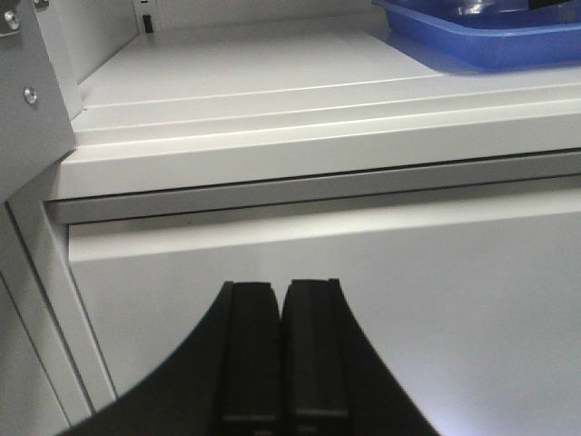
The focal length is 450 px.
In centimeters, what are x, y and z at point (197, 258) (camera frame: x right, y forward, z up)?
(-5.4, 28.8, -3.9)

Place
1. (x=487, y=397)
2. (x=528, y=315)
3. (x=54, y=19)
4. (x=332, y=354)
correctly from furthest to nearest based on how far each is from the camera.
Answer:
(x=487, y=397)
(x=528, y=315)
(x=54, y=19)
(x=332, y=354)

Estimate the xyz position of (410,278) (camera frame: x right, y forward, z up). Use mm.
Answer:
(88, 306, -55)

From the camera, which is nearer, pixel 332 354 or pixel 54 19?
pixel 332 354

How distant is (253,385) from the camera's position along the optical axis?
0.256 ft

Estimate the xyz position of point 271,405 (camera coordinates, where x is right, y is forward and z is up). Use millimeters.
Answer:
(-2, 73, -34)

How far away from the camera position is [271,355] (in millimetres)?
85

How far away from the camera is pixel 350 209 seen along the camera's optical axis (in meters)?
0.29

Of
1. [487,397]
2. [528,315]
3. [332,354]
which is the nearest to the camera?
[332,354]

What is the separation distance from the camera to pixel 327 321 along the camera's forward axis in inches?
3.69

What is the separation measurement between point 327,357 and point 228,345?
0.02m

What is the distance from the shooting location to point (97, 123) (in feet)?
0.94

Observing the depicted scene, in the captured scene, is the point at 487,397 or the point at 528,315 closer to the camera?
the point at 528,315

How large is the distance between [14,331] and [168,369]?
296mm

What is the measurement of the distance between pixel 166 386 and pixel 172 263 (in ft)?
0.74

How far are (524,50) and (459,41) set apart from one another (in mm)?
42

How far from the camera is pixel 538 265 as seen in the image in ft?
1.01

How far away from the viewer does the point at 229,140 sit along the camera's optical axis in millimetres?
267

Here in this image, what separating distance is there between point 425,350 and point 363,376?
0.956ft

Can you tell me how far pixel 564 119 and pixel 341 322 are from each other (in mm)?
240

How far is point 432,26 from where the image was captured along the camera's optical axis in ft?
1.16

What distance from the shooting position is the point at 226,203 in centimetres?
27.6

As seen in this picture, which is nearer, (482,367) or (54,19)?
(54,19)
